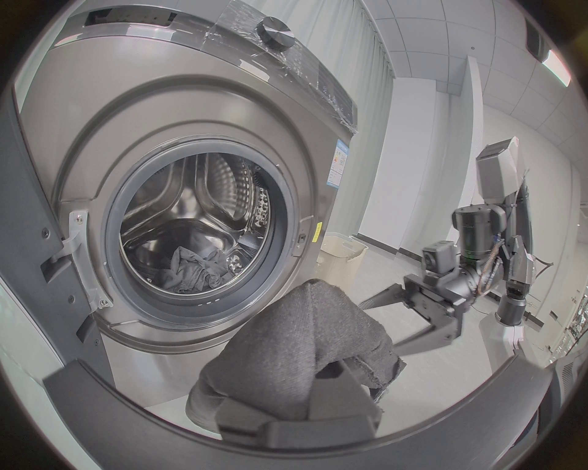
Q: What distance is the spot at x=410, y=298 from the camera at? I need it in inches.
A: Roughly 7 inches from the viewpoint.
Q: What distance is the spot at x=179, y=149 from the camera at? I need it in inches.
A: Roughly 5 inches from the viewpoint.
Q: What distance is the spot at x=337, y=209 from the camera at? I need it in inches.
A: Roughly 64 inches from the viewpoint.
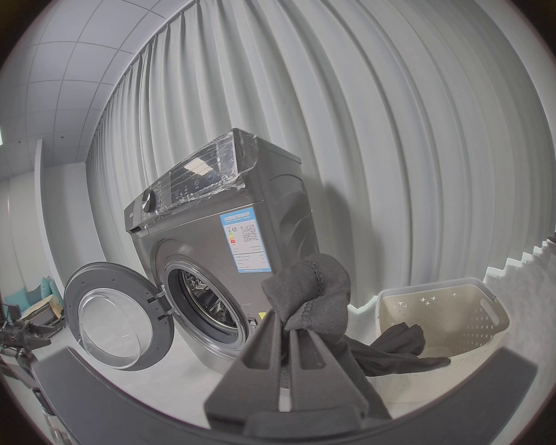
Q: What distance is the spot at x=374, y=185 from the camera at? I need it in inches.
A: Roughly 26 inches from the viewpoint.
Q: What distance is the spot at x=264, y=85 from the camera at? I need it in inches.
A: Roughly 26 inches from the viewpoint.
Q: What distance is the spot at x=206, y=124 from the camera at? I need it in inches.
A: Roughly 32 inches from the viewpoint.
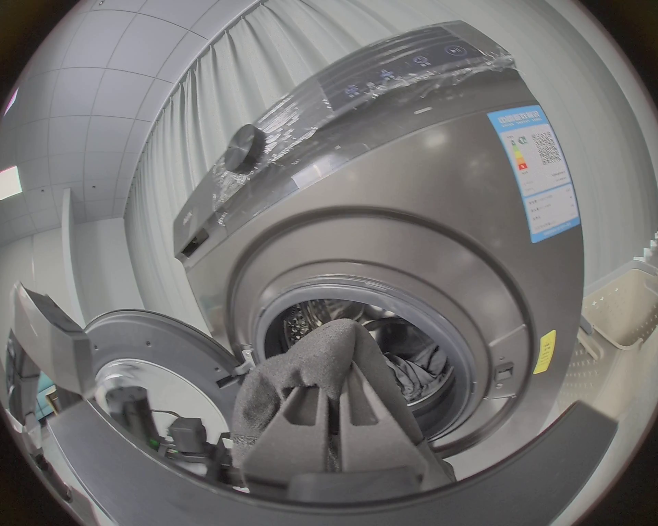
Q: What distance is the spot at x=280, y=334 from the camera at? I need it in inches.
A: Roughly 13 inches from the viewpoint.
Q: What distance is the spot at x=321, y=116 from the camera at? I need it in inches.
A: Roughly 5 inches from the viewpoint.
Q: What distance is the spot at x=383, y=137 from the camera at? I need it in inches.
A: Roughly 5 inches from the viewpoint.
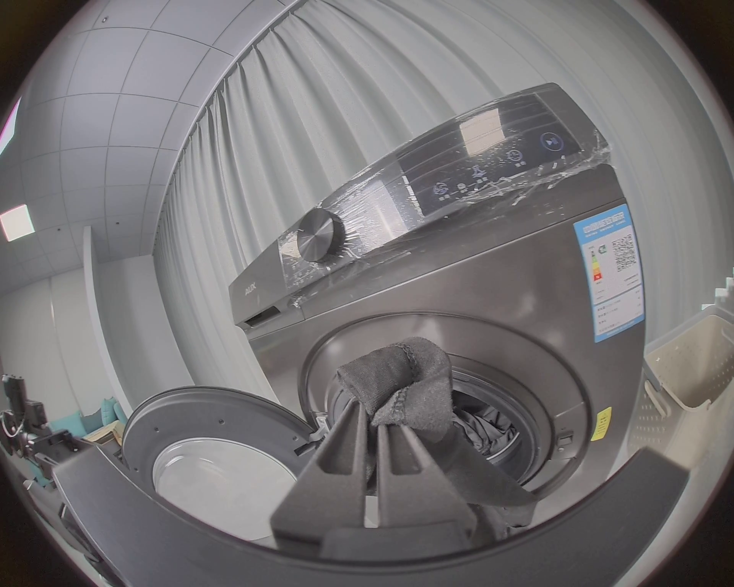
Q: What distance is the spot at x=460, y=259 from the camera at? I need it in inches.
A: Roughly 6 inches from the viewpoint.
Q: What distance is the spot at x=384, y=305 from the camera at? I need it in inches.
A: Roughly 8 inches from the viewpoint.
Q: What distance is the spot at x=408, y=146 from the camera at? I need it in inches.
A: Roughly 6 inches from the viewpoint.
